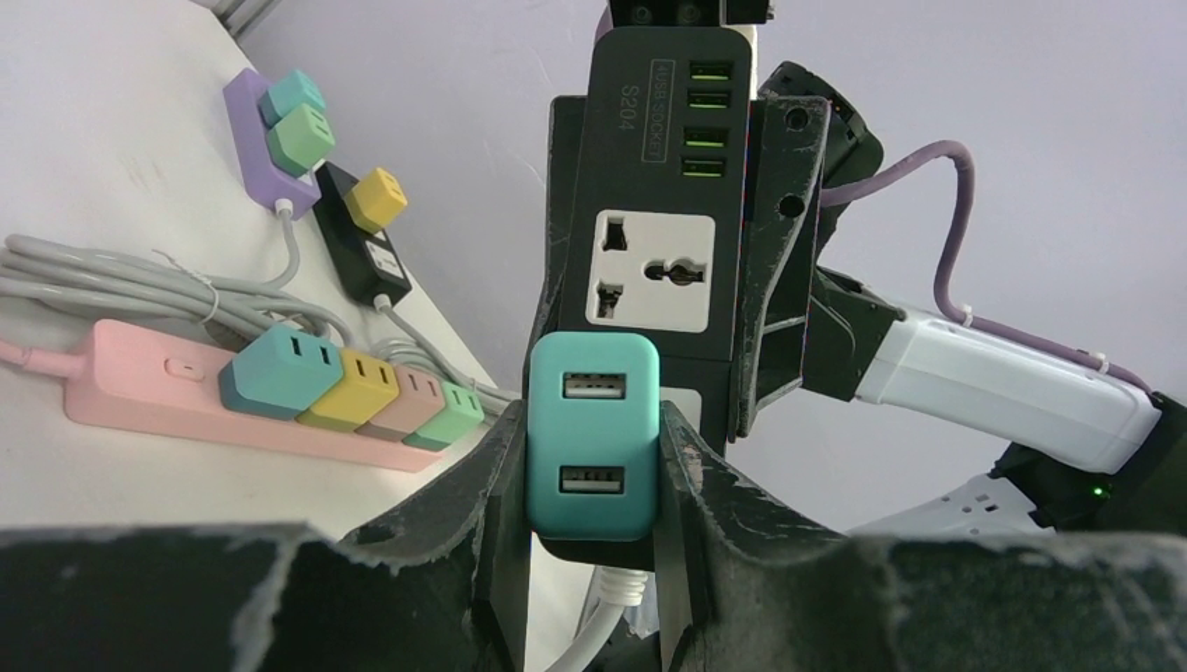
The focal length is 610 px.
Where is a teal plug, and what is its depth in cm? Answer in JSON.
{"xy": [595, 367], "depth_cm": 11.7}
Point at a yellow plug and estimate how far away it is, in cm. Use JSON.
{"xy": [364, 391], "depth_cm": 34.2}
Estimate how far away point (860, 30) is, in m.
0.61
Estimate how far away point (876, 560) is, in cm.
3.4
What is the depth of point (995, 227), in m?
0.63
